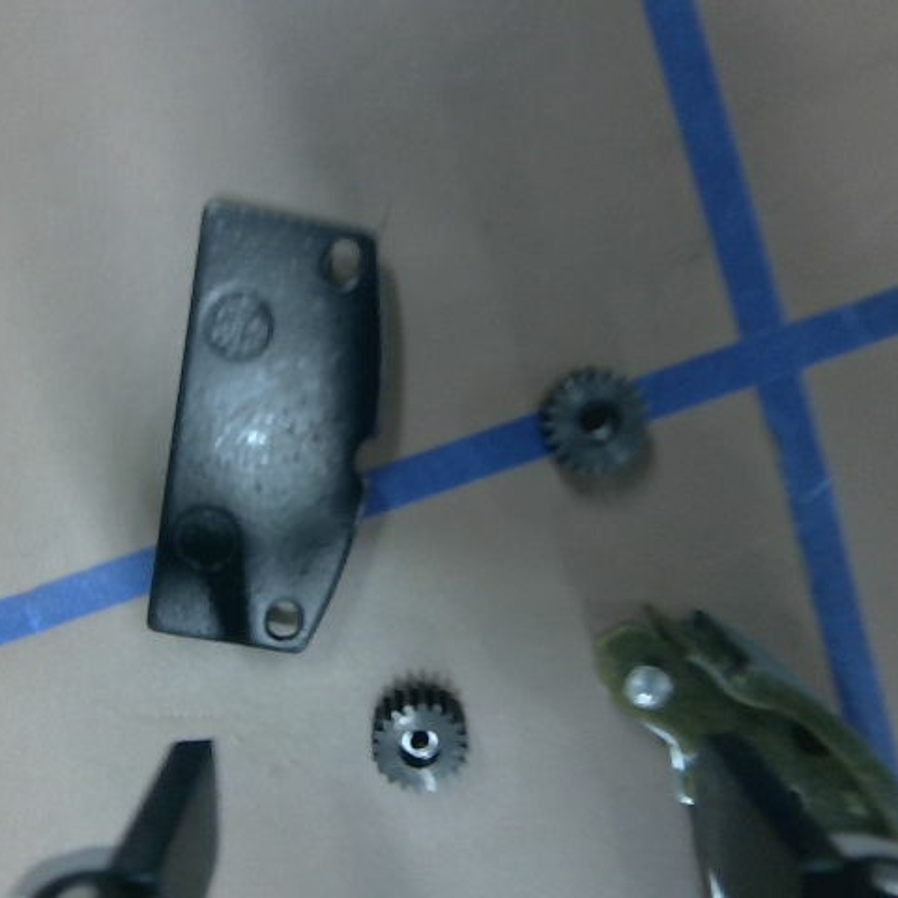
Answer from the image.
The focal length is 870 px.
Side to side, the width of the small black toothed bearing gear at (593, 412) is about 2 cm.
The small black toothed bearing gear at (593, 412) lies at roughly 18 cm from the camera.
